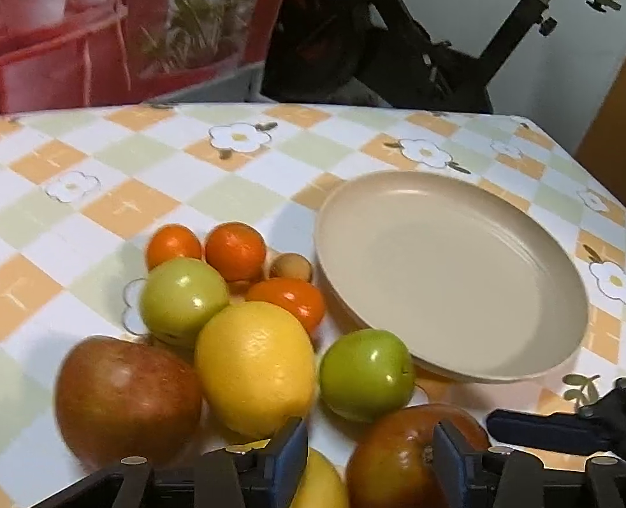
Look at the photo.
The point at [412, 301] and the point at [206, 282] differ in depth, and the closer of them is the point at [206, 282].
The picture puts the point at [6, 263] at a depth of 26.6cm.
The distance from the point at [6, 263] to the point at [206, 282] is 15.6cm.
The picture puts the point at [504, 53] at a depth of 105.0cm.
